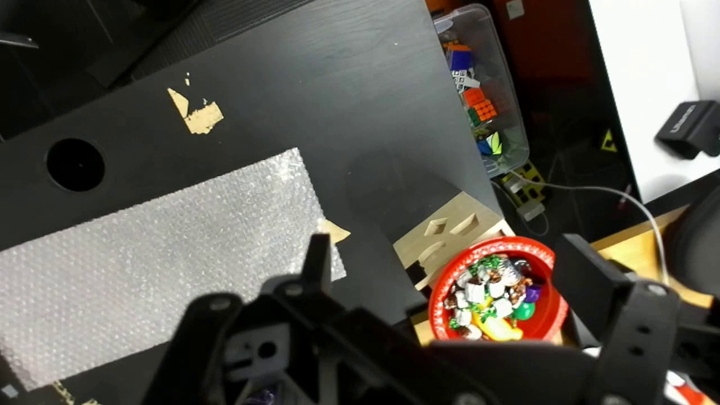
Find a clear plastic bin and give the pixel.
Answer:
(495,62)

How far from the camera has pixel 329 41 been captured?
56.3 cm

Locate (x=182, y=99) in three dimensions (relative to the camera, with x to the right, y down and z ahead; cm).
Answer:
(-24.2, -14.0, 55.3)

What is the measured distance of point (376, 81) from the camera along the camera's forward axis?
0.588 meters

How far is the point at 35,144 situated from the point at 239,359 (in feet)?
1.954

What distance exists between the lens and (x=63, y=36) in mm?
1114

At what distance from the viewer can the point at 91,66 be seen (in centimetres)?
113.9

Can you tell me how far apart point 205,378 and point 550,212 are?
1.645 m

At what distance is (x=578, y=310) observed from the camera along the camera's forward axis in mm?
141

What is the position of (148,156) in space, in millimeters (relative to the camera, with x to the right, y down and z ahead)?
(-295, -65, 566)

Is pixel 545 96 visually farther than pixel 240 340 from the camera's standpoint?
Yes

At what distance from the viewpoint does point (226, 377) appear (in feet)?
0.319

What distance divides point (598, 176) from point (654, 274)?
33.52 inches

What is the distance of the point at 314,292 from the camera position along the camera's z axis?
0.381 feet

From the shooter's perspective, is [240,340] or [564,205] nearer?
[240,340]

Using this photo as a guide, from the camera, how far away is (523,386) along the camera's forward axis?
0.083m

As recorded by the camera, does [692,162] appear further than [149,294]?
Yes

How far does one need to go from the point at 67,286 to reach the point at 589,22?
0.941 metres
